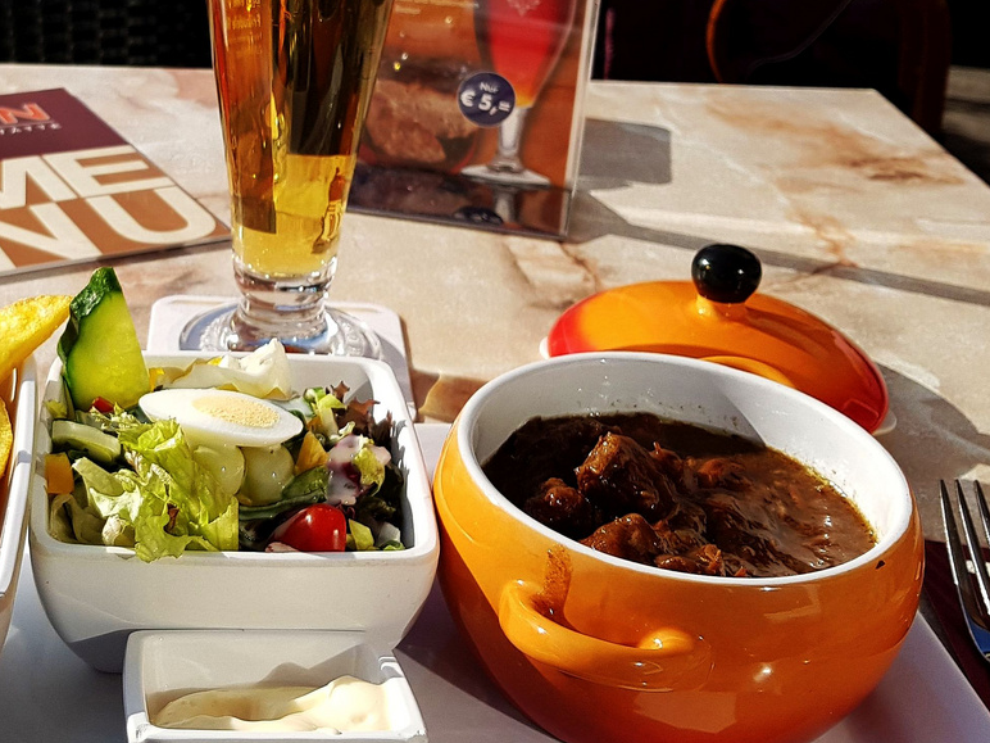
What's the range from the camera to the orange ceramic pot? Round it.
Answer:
approximately 19 inches
